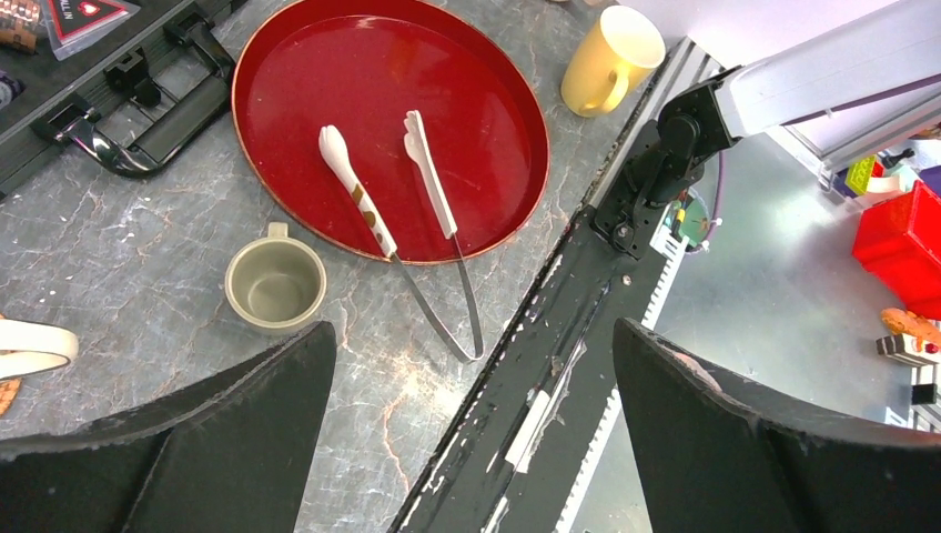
Prompt: Find the distance between the black case located at (80, 88) and the camera.
Response: about 331 millimetres

Prompt: Determine the left-right offset of the black case located at (80, 88) from the fingertips.
Response: 274 millimetres to the left

